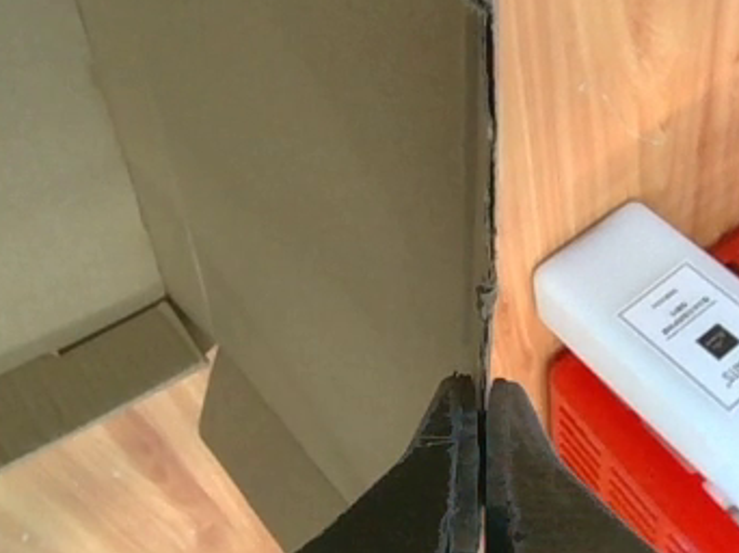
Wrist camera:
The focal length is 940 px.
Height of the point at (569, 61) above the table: 0.0 cm
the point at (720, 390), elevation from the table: 11.4 cm
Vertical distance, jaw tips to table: 17.5 cm
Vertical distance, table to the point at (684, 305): 7.0 cm
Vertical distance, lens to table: 24.5 cm
